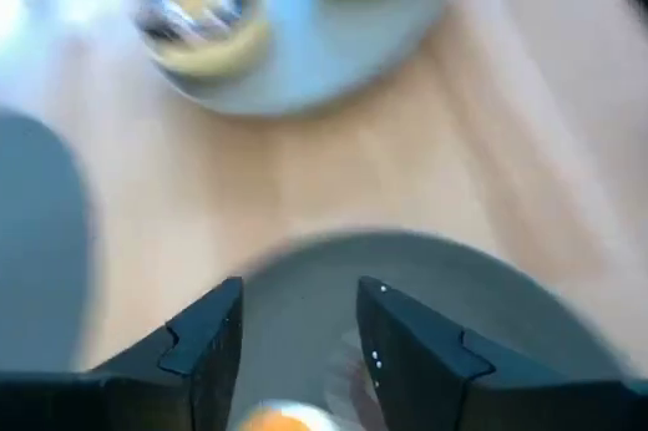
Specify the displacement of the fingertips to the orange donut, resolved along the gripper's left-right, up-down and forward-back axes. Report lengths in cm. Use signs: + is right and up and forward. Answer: (-0.4, -8.3, +3.4)
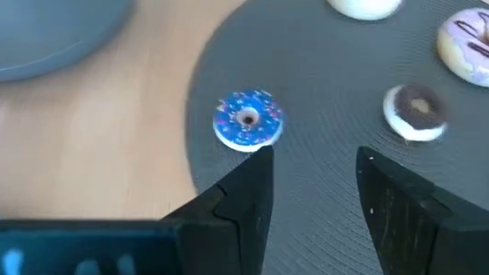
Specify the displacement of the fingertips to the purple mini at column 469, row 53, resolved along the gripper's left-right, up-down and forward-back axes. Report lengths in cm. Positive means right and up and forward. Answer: (+14.7, +1.8, +16.6)
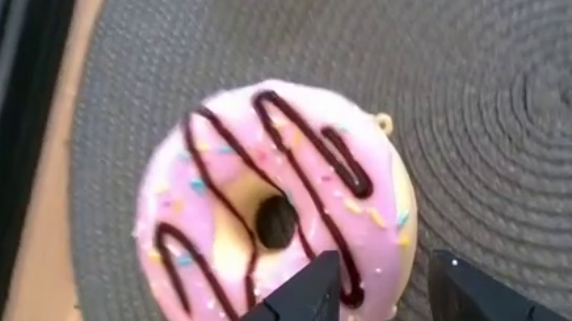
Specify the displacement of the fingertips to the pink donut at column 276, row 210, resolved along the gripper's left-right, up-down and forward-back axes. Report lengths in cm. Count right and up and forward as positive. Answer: (-3.3, +0.6, +2.5)
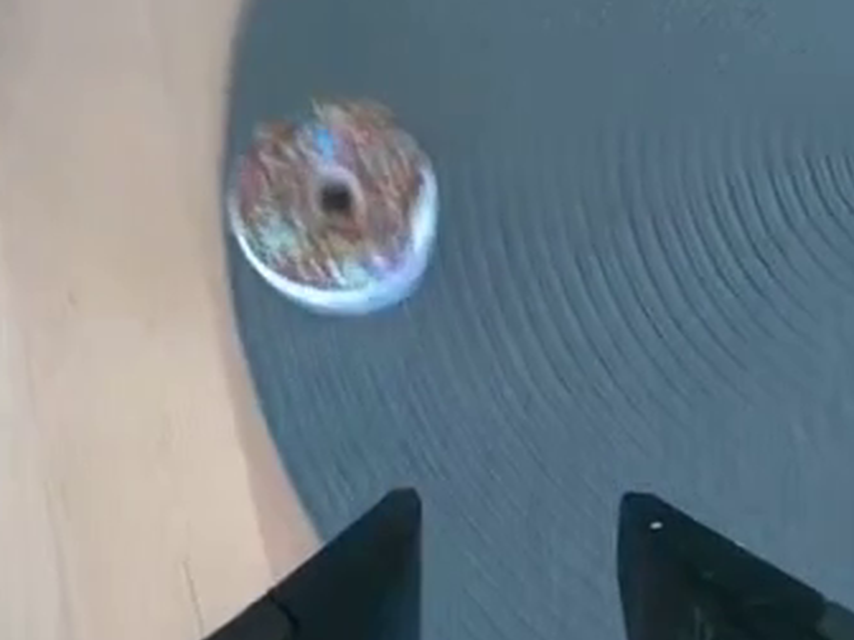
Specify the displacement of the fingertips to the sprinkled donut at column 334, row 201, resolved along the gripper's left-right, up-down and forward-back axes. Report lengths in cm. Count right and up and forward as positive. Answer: (-3.9, +3.4, +10.5)
